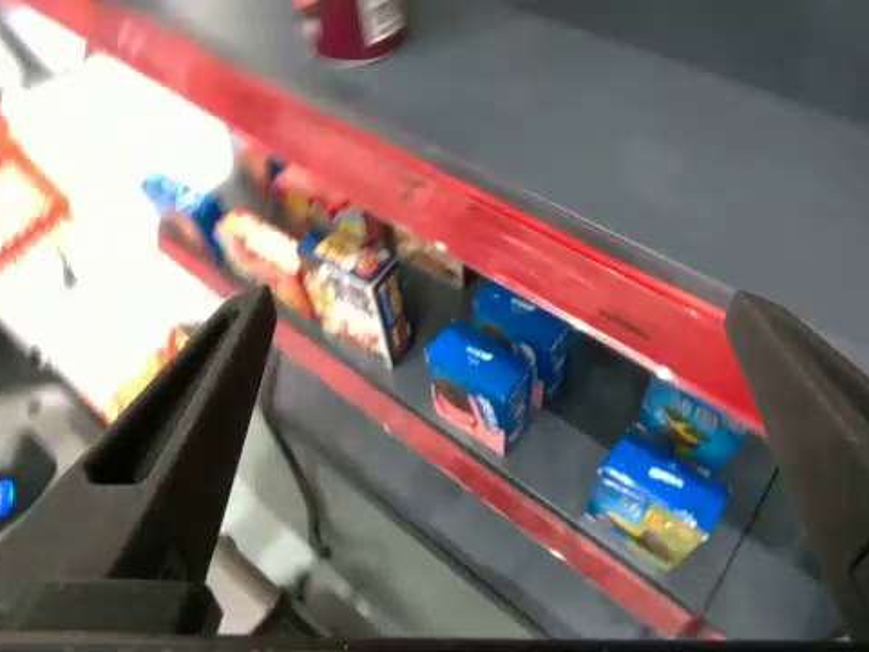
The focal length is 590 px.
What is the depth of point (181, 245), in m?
0.846
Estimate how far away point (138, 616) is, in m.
0.059
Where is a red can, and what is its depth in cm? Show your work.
Position in the image: (353, 28)
Opposite edges: (305, 31), (404, 31)
Size in the image = 404 - 305 = 99 px
Physical size ≈ 5.8 cm
Depth = focal length * physical size / size in the image = 590 * 5.8 / 99 = 34.6 cm
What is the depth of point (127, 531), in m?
0.069
